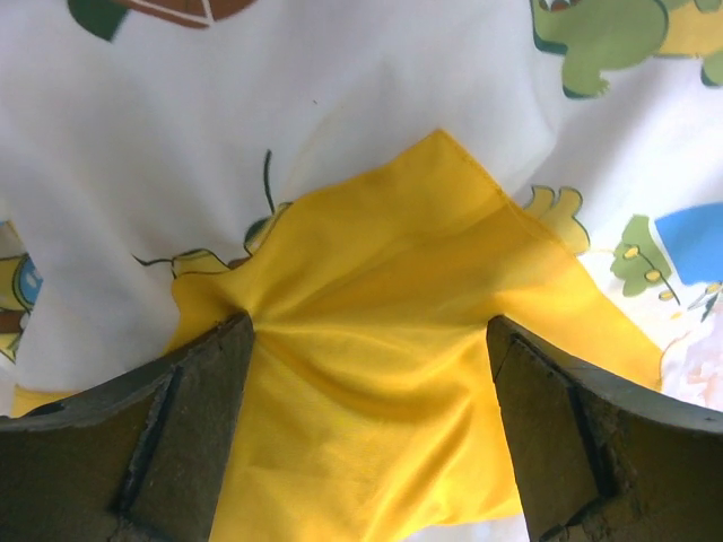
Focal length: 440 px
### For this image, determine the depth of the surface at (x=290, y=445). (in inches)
6.3 inches

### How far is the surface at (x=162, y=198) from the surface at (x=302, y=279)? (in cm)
4.6 centimeters

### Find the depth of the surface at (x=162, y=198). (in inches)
4.6 inches

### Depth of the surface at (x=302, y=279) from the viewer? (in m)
0.137 meters

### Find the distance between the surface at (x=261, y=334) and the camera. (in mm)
143 millimeters

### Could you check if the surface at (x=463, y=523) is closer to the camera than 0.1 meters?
nope

